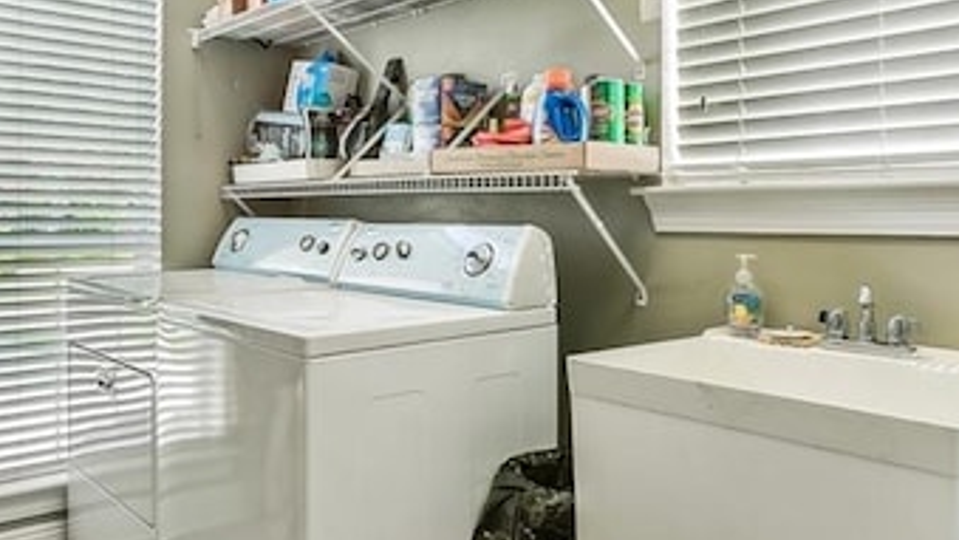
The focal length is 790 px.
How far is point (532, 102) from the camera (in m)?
1.984
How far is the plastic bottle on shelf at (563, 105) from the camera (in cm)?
188.6
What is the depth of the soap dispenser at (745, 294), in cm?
170.9
